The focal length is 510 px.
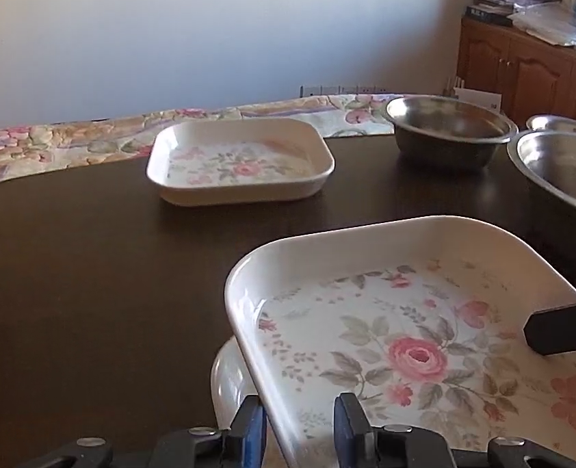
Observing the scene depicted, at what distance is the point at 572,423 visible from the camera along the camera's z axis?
155 millimetres

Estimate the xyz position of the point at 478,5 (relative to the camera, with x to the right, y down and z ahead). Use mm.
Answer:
(784, -991, 1917)

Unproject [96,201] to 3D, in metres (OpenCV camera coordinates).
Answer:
(-0.146, -0.027, 0.374)

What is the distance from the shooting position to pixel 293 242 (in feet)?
0.653

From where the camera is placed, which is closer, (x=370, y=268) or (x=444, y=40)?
(x=370, y=268)

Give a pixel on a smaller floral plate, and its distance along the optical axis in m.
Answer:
(238, 161), 0.419 m

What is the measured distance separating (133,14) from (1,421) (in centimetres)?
185.3

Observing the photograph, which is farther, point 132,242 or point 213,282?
point 132,242

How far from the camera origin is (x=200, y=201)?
0.355 meters

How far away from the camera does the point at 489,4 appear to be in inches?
72.52

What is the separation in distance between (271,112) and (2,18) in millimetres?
1189

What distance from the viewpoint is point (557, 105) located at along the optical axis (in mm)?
1551

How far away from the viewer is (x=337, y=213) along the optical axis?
35.5cm

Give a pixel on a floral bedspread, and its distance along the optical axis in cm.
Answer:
(62, 144), 116.4 cm

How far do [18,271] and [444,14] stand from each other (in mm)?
2137

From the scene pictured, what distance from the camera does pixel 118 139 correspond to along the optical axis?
1.192 metres

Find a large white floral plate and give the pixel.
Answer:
(424,354)

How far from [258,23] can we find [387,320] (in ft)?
6.228

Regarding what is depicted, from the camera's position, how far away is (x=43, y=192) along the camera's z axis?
390mm

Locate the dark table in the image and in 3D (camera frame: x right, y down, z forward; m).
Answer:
[62, 259], at (-0.144, 0.013, 0.307)

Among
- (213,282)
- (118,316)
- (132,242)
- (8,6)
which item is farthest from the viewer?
(8,6)
